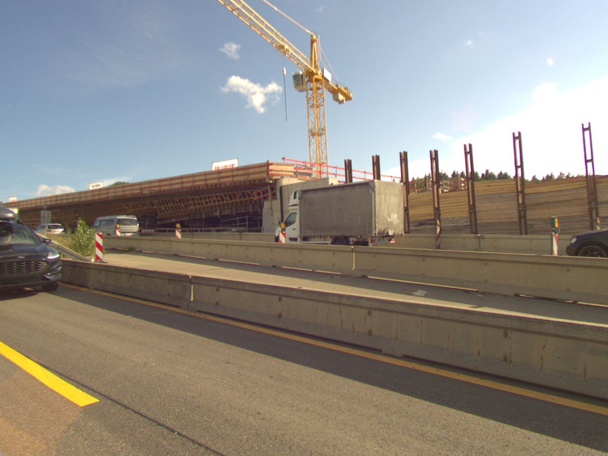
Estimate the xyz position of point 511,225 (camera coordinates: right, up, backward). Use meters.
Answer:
(10.91, 0.16, -22.21)

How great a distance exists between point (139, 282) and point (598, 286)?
842 centimetres

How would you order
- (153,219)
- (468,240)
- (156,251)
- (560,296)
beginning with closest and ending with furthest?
(560,296) → (468,240) → (156,251) → (153,219)

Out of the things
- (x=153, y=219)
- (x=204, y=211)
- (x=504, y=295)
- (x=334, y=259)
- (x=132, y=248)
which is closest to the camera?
(x=504, y=295)

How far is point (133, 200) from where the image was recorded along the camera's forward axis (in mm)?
46348

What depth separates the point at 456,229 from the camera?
24.0 m

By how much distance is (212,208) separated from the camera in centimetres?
4110

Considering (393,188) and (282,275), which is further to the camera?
(393,188)

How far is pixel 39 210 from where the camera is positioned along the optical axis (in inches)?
2453

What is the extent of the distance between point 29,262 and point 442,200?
20870mm

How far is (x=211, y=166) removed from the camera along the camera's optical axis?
37537 mm

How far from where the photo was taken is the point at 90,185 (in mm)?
51623

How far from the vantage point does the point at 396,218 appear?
709 inches

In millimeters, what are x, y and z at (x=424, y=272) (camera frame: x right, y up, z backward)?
(2788, -1000, -9748)

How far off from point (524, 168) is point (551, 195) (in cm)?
196

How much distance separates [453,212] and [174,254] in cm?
1543

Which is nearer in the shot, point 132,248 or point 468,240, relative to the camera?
point 468,240

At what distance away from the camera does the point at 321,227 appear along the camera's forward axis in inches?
826

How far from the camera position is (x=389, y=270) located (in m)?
10.5

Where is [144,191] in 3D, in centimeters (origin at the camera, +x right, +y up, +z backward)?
(-1672, 367, -4390)

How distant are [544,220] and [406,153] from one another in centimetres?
861

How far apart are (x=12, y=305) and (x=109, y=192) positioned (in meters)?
44.0
